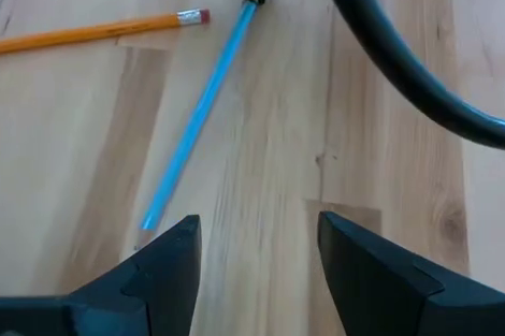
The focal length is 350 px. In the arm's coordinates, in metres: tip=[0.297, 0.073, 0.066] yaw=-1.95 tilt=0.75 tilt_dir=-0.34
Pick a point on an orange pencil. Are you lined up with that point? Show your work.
Orange pencil: at (62, 35)
Spot straight below the gripper: (251, 262)
Error right in the picture: about -0.117 m
Error up in the picture: about 0.140 m
Picture right, in the arm's axes = (cos(yaw), sin(yaw)) = (cos(-1.95), sin(-1.95)) = (-0.370, -0.929)
Picture up, in the arm's axes = (-sin(yaw), cos(yaw)) = (0.929, -0.370)
Move = error right * picture right + error up * picture up = -0.117 * (-0.370, -0.929) + 0.140 * (0.929, -0.370) = (0.173, 0.057) m
Target = tip + move = (0.297, 0.073) + (0.173, 0.057) = (0.470, 0.130) m
Length of the move = sqrt(0.173^2 + 0.057^2) = 0.182 m
Lined up (within 0.02 m)? 0.182 >= 0.02, so no
